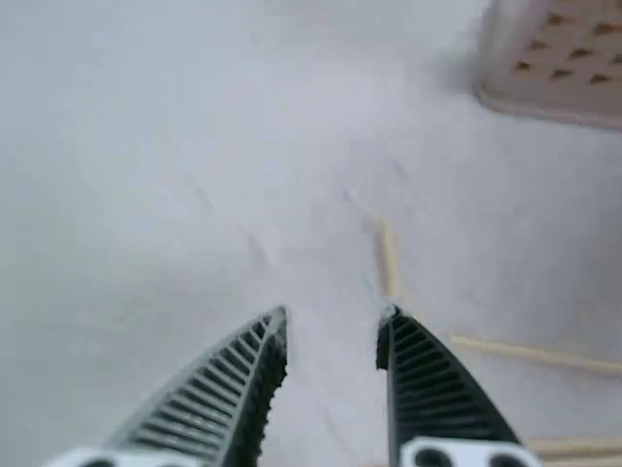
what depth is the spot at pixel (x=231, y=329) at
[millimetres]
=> 189 millimetres or so.
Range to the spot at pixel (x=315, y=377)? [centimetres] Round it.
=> Maybe 18 centimetres.
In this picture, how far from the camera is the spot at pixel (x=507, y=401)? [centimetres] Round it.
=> 18 centimetres or so.
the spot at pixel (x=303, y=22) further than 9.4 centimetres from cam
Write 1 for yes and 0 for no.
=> 1
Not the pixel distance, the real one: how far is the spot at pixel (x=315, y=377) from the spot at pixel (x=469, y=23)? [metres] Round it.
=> About 0.17 metres apart.
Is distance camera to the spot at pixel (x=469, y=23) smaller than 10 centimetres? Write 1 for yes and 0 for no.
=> 0
